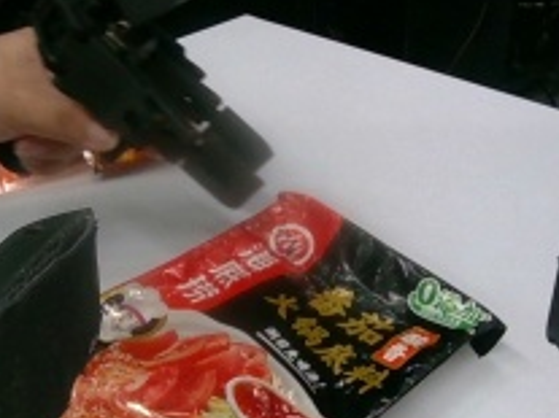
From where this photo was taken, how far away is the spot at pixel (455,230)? The camera is separated from the spot at pixel (455,230) by 378 mm.
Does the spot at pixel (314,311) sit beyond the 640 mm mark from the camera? No.
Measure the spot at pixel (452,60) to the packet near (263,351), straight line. As the crow flies, the spot at pixel (452,60) to the packet near (263,351) is 1499 mm.
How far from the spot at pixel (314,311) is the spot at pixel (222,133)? Taking depth into account, the spot at pixel (222,133) and the spot at pixel (314,311) are 105 mm apart.
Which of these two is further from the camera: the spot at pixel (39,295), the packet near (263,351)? Of the spot at pixel (39,295) and the packet near (263,351), the more distant from the viewpoint is the packet near (263,351).
